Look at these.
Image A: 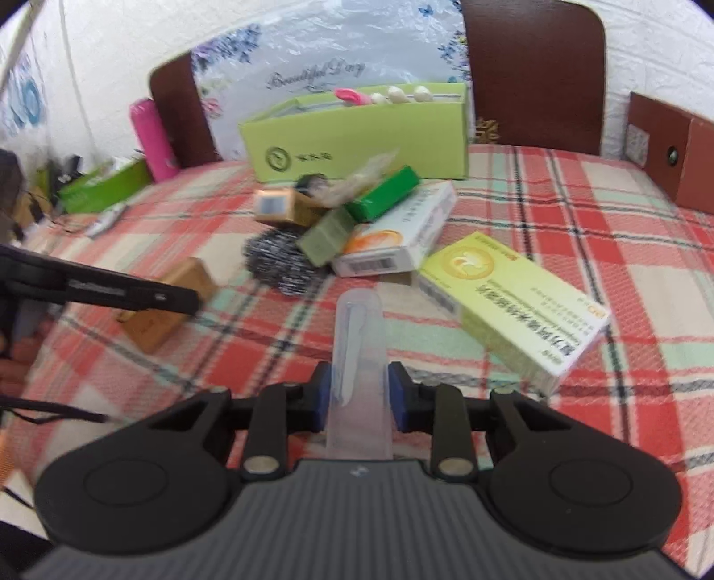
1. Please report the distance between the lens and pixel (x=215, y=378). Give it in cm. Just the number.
19.1
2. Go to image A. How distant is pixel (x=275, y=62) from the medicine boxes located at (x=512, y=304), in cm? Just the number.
52.0
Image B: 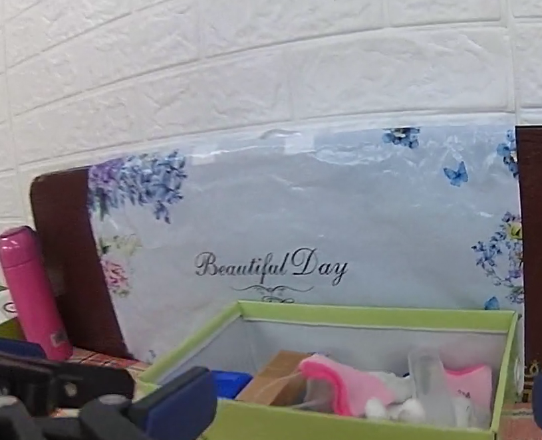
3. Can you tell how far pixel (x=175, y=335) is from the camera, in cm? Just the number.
57.8
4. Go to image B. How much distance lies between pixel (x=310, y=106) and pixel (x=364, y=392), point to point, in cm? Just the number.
26.0
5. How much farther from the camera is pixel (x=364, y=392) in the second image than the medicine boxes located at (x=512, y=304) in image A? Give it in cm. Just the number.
14.4
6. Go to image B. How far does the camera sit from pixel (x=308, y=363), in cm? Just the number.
32.0
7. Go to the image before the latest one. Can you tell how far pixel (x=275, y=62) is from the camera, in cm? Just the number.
44.5
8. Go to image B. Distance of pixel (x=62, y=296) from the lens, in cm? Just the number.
68.9
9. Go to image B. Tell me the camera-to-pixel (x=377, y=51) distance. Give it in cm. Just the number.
40.7
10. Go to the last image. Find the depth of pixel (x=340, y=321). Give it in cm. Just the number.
45.0
